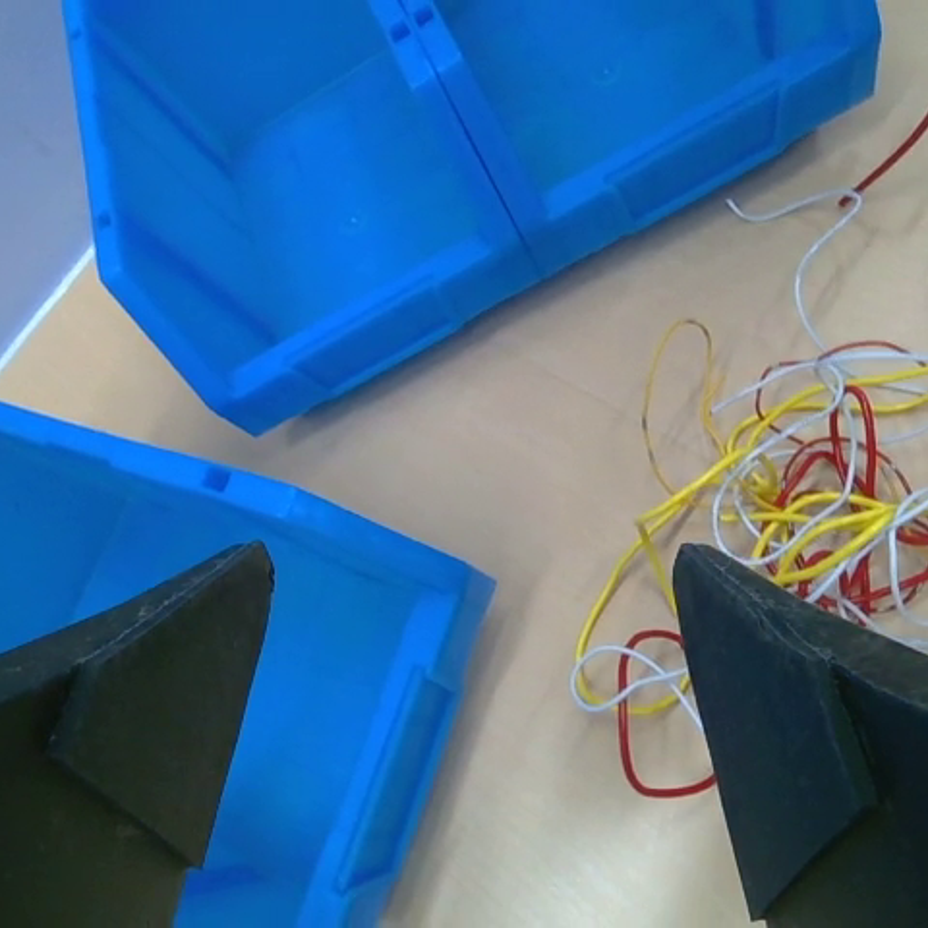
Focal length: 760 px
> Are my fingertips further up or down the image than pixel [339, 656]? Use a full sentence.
In the image, the fingertips appear further up.
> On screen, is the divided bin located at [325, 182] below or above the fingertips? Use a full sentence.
The divided bin located at [325, 182] appears above the fingertips in the image.
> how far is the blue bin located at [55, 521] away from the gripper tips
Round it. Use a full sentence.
Measured at the fingertips, my distance to the blue bin located at [55, 521] is 0.29 m.
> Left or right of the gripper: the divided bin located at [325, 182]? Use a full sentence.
Aligning the TCP with the divided bin located at [325, 182] requires a shift to the left.
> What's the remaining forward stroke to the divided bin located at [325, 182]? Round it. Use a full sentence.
The divided bin located at [325, 182] lies ahead of the gripper tips, along the gripper axis, by 0.31 m.
